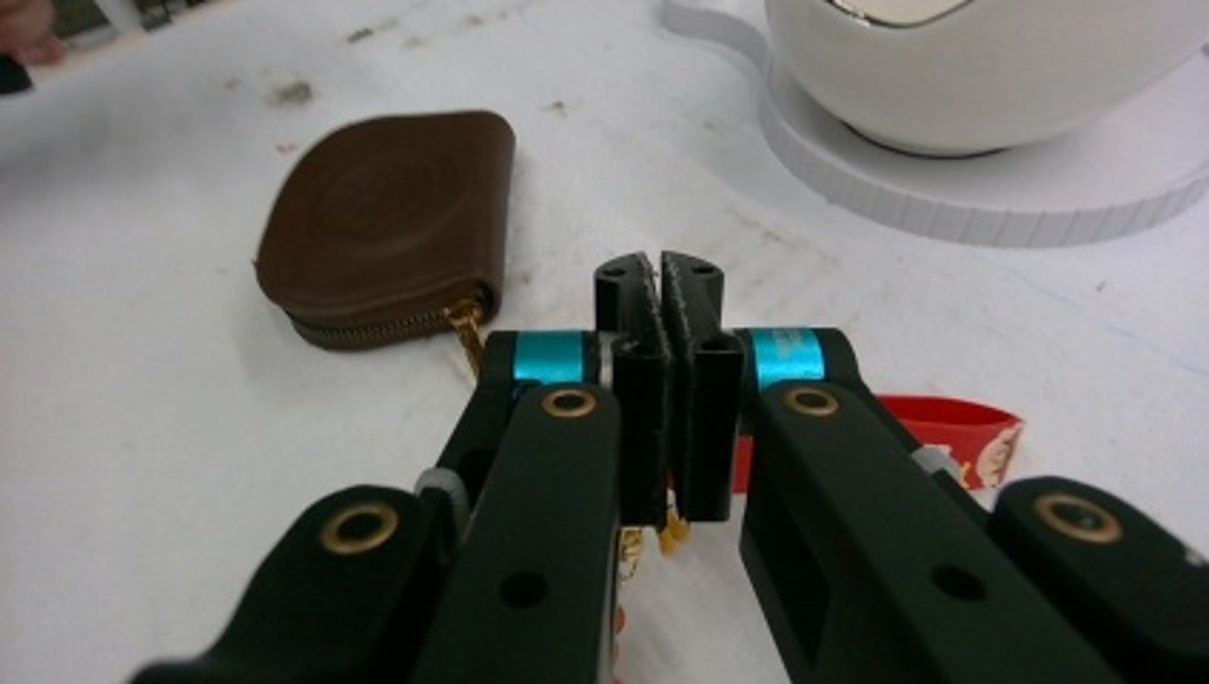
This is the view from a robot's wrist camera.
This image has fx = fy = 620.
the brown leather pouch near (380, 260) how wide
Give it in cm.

8.5

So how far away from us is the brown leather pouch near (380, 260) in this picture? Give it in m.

0.203

